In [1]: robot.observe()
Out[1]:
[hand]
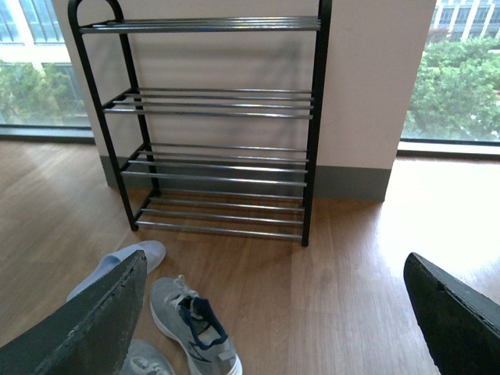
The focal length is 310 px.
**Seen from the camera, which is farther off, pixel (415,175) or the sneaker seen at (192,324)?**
Pixel (415,175).

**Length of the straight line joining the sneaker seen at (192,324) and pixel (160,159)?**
Around 63.1 cm.

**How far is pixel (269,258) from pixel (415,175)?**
Around 70.3 cm.

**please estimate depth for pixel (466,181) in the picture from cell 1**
Around 111.1 cm.

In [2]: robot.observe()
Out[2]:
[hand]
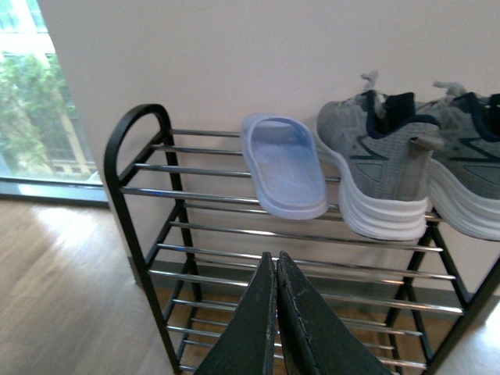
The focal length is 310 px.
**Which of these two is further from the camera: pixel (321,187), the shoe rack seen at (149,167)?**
The shoe rack seen at (149,167).

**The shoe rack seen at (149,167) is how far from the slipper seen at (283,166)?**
Around 19.1 cm.

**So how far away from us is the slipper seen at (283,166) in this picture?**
Around 39.6 cm.

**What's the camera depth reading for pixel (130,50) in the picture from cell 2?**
Around 48.0 cm.

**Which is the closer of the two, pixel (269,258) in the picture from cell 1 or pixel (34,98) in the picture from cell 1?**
Pixel (269,258) in the picture from cell 1.

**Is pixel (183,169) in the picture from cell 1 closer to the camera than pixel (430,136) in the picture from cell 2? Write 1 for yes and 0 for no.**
0

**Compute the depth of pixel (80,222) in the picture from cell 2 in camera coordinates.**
Around 123.4 cm.

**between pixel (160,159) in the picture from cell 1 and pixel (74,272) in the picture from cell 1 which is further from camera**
Pixel (160,159) in the picture from cell 1.

